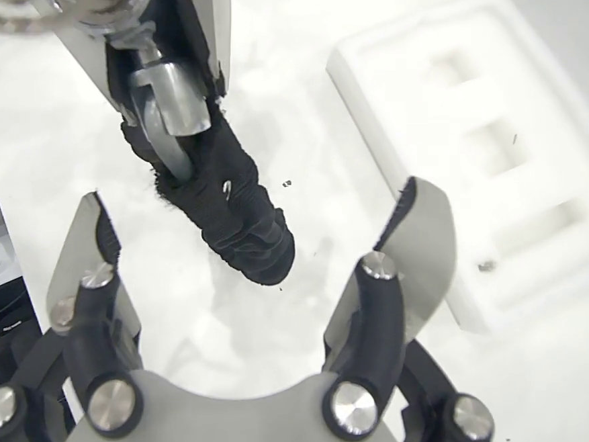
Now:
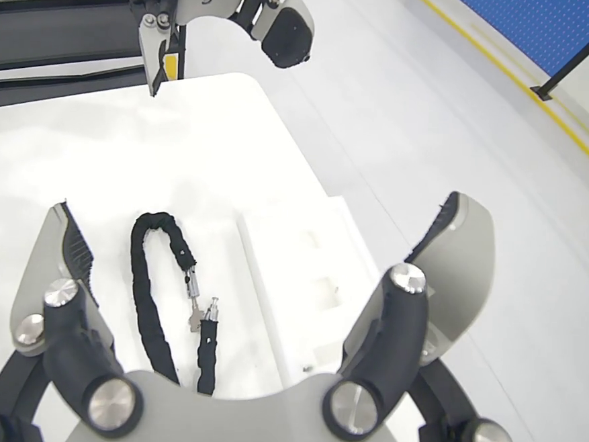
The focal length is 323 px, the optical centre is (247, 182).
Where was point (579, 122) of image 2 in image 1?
out of view
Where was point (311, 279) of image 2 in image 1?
[467, 129]
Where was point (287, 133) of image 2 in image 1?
out of view
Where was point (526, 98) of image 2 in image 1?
out of view
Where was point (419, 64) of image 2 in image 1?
out of view
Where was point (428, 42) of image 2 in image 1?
out of view
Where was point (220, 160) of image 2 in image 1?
out of view
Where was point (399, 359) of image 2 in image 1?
on the gripper
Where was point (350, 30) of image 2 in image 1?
out of view
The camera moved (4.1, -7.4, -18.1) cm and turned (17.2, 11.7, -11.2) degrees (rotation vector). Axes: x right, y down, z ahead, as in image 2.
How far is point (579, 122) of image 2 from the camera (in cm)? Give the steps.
Match in image 1: out of view, so can't triangulate
Depth by eye ≈ 197.6 cm
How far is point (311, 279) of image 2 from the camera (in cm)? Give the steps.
Match in image 1: (467, 129)
Lens distortion: too large to triangulate
Depth by eye ≈ 51.1 cm
